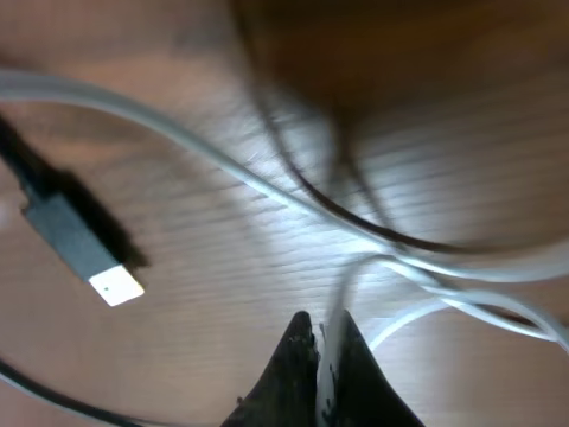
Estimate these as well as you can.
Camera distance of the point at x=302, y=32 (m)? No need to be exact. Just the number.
0.08

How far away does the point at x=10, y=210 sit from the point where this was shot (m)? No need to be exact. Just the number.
0.13

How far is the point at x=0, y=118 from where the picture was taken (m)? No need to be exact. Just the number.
0.11

